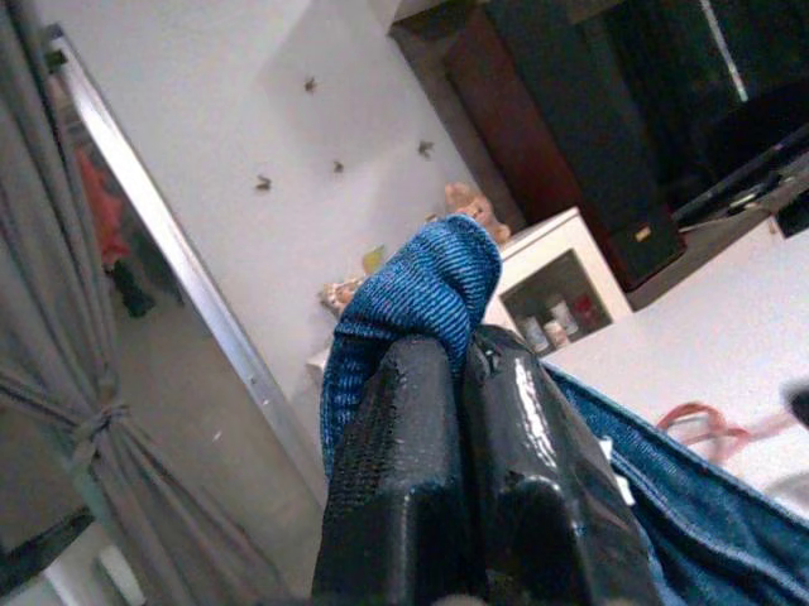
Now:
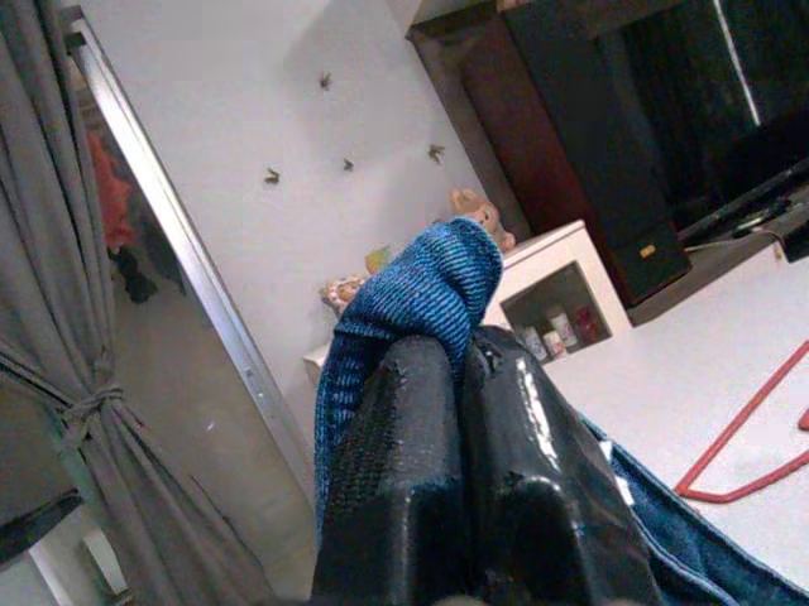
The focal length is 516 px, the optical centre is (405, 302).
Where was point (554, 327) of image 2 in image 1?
[554, 316]
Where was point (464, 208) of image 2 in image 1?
[457, 203]
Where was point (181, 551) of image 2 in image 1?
[197, 562]
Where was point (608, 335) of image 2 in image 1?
[609, 321]
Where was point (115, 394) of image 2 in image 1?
[121, 411]
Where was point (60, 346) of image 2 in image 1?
[62, 366]
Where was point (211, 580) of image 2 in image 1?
[229, 589]
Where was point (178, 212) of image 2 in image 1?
[172, 225]
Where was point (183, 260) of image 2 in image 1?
[180, 272]
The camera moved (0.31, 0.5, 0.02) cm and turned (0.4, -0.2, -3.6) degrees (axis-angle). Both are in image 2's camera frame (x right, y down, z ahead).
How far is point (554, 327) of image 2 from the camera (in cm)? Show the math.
Match in image 1: (554, 316)
Lens distortion: small
With the camera's turn undone = (554, 316) rotated by (-0.4, 0.2, 3.6) degrees = (555, 329)
Parallax in y = 329 - 327 = 2 px, too small to triangulate
Depth ≈ 127.5 cm
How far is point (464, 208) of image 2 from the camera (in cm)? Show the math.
Match in image 1: (457, 203)
Lens distortion: small
With the camera's turn undone = (457, 203) rotated by (-0.4, 0.2, 3.6) degrees = (465, 210)
Parallax in y = 210 - 208 = 2 px, too small to triangulate
Depth ≈ 149.7 cm
